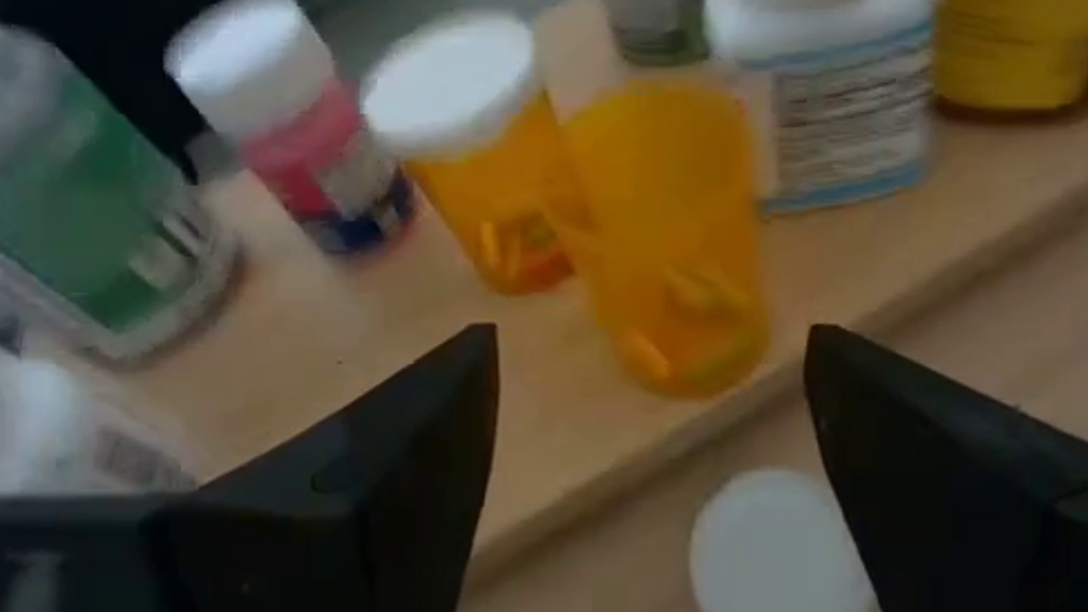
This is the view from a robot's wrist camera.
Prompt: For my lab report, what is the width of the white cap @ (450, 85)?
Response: 0.043 metres

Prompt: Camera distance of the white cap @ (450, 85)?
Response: About 0.170 metres from the camera.

